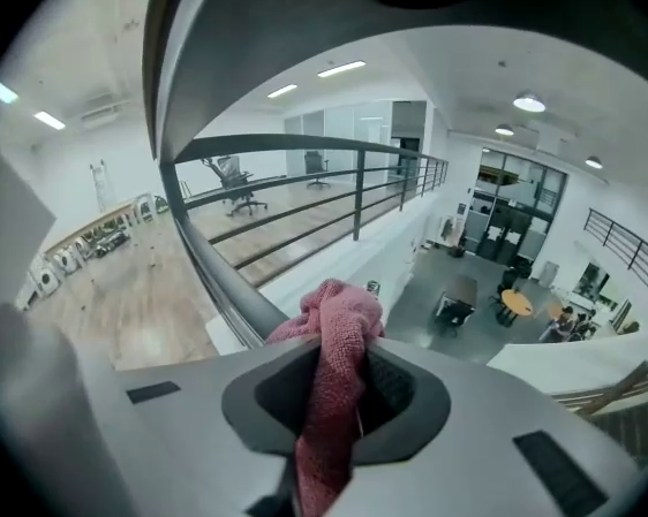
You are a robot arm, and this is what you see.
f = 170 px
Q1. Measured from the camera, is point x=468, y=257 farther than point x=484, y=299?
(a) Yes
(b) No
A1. a

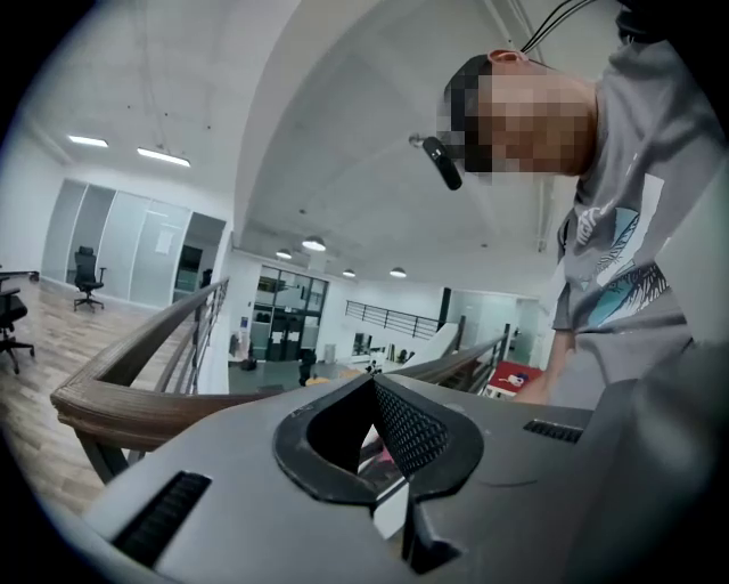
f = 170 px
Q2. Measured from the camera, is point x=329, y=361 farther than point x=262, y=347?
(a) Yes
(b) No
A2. a

